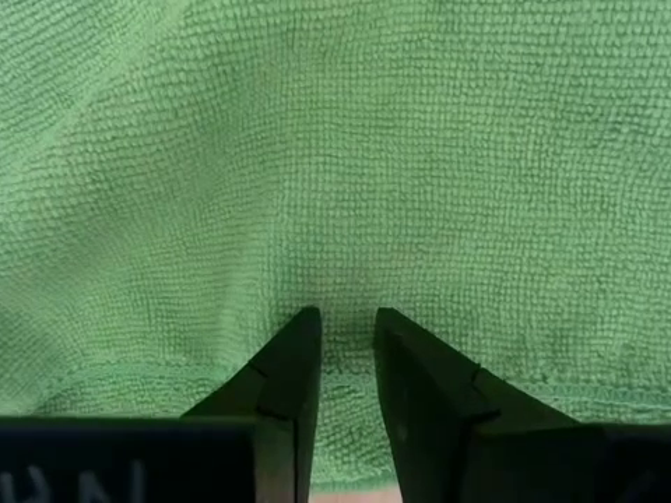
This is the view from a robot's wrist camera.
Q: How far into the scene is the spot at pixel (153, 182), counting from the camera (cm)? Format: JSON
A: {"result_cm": 10.0}
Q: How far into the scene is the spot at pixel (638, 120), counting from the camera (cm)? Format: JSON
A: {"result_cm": 9.9}
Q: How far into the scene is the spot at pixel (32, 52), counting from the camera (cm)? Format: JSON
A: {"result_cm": 10.6}
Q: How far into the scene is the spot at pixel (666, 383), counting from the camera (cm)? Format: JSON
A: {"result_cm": 11.4}
